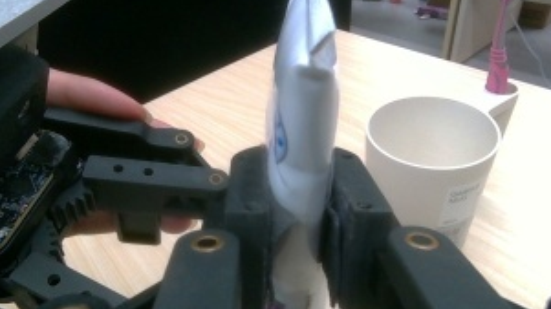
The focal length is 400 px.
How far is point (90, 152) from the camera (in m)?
0.146
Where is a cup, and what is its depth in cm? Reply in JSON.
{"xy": [432, 136], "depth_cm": 27.4}
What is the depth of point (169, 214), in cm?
14.4
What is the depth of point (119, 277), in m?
0.297
